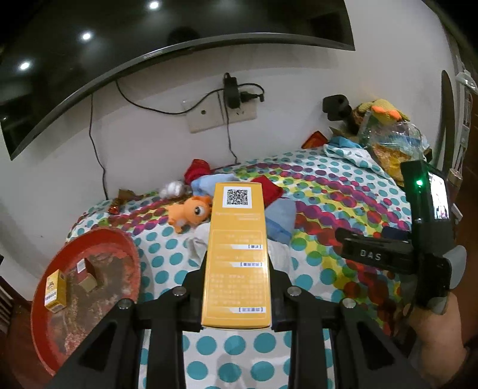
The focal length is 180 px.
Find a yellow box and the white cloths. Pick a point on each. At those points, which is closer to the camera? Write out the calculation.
Yellow box: at (237, 257), depth ≈ 8.3 cm
White cloths: at (199, 242), depth ≈ 22.5 cm
Compare the depths: 8.3 < 22.5
Closer: yellow box
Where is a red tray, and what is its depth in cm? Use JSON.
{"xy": [125, 254], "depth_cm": 29.0}
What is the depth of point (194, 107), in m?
0.371
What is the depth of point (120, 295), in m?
0.224
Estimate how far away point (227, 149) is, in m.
0.458
